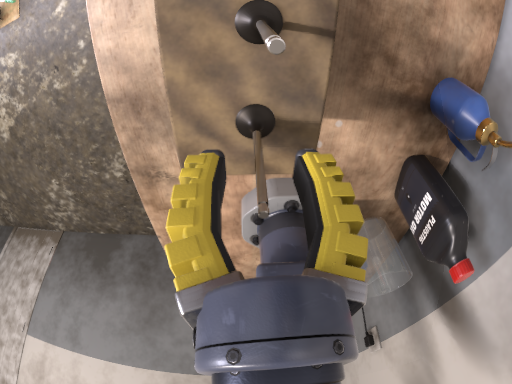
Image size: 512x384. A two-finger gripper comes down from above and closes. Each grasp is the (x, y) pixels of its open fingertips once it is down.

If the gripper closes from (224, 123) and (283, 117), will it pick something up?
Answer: No

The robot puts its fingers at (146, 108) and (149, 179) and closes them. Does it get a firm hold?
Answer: No

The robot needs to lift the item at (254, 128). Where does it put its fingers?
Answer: [[233, 173], [284, 168]]

